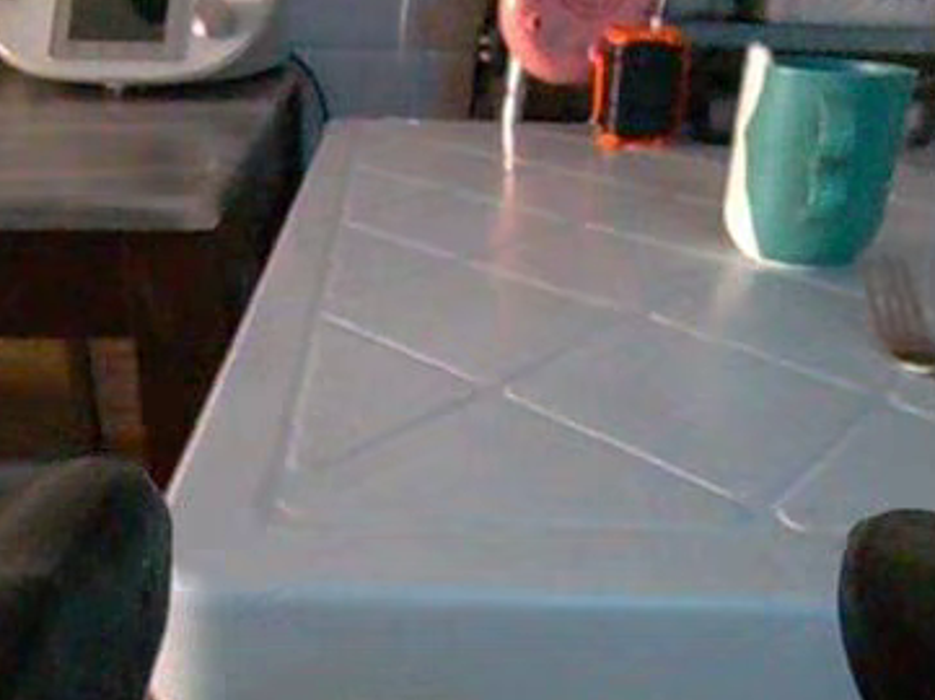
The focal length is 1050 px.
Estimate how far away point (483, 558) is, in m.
0.267
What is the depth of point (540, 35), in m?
0.838
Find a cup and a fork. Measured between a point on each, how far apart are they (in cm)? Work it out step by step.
Cup: at (822, 123), depth ≈ 47.0 cm
Fork: at (894, 304), depth ≈ 45.5 cm
Gap in the image plane ≈ 8.8 cm
Depth gap = 47.0 - 45.5 = 1.5 cm
Distance = √(gap in the image plane² + depth gap²) = √(8.8² + 1.5²) = 8.9 cm
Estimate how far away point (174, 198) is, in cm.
62.0
